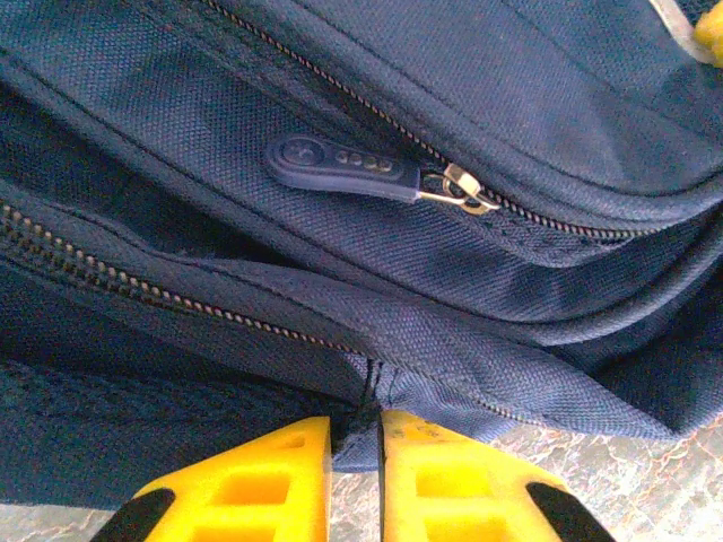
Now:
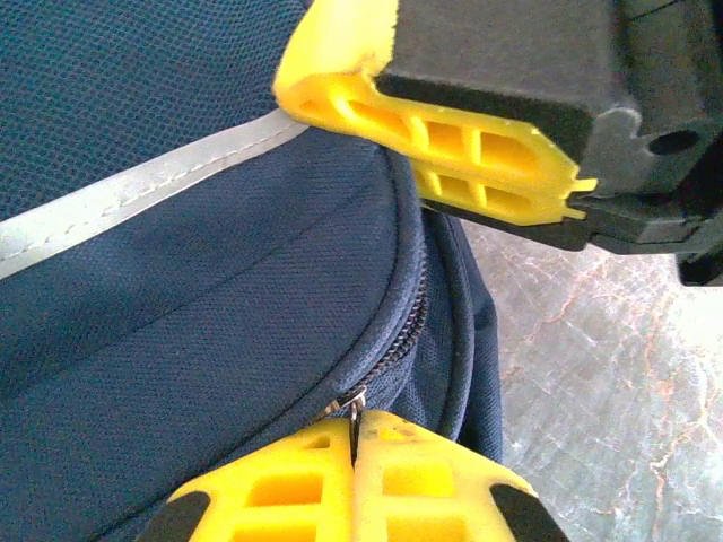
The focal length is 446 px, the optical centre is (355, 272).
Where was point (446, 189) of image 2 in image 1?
out of view
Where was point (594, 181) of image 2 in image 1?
out of view
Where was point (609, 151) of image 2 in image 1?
out of view
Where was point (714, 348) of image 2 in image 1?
out of view
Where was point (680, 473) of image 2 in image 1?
out of view
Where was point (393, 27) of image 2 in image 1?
out of view
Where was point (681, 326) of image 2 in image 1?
out of view
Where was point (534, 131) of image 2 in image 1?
out of view
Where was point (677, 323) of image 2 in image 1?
out of view
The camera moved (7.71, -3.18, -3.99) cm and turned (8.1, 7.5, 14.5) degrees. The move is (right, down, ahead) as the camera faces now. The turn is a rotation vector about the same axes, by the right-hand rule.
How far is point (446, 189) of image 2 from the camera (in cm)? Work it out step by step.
In image 1: out of view, so can't triangulate
Depth by eye ≈ 10.0 cm
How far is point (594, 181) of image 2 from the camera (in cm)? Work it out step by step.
In image 1: out of view, so can't triangulate
Depth by eye ≈ 7.1 cm
